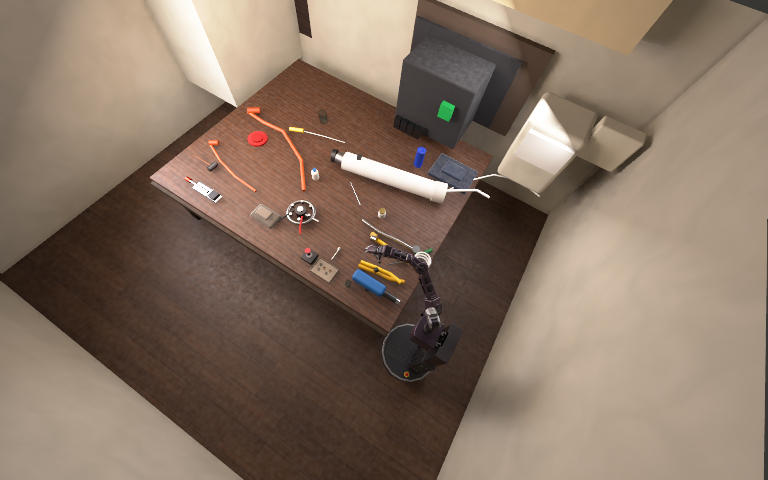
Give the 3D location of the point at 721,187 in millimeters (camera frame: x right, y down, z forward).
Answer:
(1614, -251, 1459)

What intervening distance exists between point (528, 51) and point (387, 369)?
3.105 m

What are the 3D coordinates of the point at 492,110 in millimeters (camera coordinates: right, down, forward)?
(1129, -1347, 3174)

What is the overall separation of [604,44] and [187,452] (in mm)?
4398

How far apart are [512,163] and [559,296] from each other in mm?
1315

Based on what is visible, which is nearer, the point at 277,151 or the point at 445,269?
the point at 277,151

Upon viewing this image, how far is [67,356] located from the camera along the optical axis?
8.486 ft

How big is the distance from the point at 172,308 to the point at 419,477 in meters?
2.880

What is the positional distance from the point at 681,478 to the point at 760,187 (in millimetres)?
1188

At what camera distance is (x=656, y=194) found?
1938mm

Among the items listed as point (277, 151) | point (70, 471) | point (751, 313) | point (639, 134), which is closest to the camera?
point (751, 313)

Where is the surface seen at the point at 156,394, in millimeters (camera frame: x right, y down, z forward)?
(-2085, 1416, 2797)

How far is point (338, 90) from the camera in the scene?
3.640 metres

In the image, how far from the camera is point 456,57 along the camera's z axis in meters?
2.804

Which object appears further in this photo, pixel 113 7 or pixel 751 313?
pixel 113 7

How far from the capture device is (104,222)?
347.9cm

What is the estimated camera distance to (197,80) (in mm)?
3673

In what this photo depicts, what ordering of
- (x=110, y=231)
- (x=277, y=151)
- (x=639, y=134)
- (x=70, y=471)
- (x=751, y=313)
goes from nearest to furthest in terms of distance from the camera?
(x=751, y=313)
(x=70, y=471)
(x=639, y=134)
(x=277, y=151)
(x=110, y=231)

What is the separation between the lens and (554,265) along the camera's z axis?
2866 mm

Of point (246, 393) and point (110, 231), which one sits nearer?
point (246, 393)

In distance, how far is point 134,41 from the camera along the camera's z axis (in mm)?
3115

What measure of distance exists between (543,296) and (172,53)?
4.711 metres

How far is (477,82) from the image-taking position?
105.30 inches
